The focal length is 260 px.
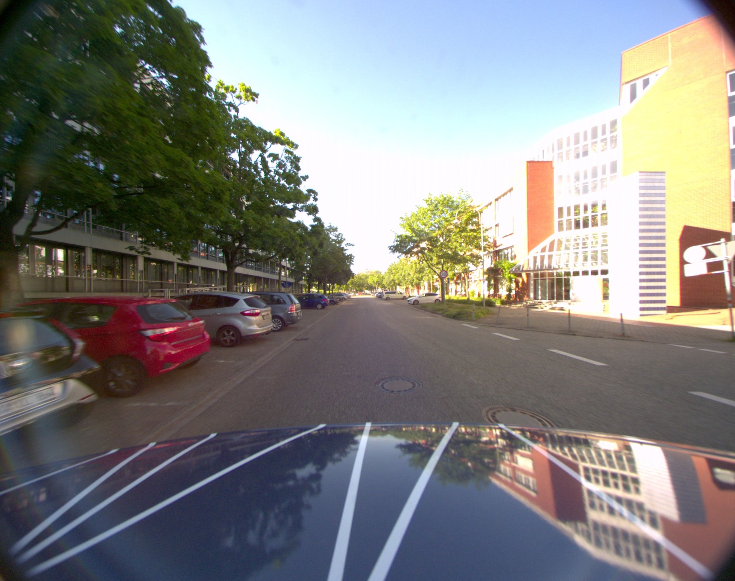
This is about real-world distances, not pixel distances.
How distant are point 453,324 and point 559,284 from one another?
18718 mm

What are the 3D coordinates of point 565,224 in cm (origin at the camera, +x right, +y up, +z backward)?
(2095, 730, -2755)

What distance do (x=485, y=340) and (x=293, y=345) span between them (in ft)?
21.7

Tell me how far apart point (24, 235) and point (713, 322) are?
89.7ft

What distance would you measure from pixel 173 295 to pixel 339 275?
23161 mm

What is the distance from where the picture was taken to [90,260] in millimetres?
16619

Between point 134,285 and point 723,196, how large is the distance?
139 ft

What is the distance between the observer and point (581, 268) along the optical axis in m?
22.8

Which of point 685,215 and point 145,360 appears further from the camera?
point 685,215

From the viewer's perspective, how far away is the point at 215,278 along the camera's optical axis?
35353mm

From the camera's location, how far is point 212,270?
3264 cm

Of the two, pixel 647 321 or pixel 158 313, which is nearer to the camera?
pixel 158 313

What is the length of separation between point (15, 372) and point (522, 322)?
53.9 feet

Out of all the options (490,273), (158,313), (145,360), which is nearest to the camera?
(145,360)

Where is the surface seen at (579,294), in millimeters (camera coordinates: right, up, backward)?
(18924, -62, -23210)

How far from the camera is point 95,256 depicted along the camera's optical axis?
18.3 meters

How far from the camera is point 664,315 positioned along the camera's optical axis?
15.1m

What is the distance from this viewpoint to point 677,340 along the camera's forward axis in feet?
30.3

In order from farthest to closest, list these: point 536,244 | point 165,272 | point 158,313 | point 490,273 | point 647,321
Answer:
1. point 490,273
2. point 536,244
3. point 165,272
4. point 647,321
5. point 158,313

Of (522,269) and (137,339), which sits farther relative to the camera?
(522,269)

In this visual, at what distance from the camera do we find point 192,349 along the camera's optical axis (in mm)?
4851

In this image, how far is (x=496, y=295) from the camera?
3342 centimetres

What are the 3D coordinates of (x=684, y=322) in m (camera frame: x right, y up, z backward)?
(16.42, -1.49, -13.45)
